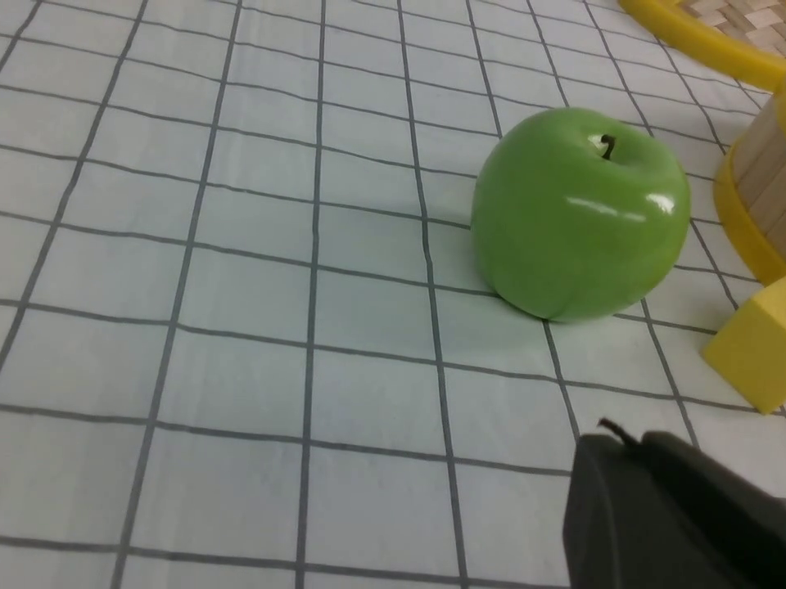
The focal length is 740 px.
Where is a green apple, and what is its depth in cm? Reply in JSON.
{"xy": [584, 193], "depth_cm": 25.4}
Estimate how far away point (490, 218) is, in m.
0.276
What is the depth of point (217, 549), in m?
0.205
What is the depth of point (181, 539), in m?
0.204
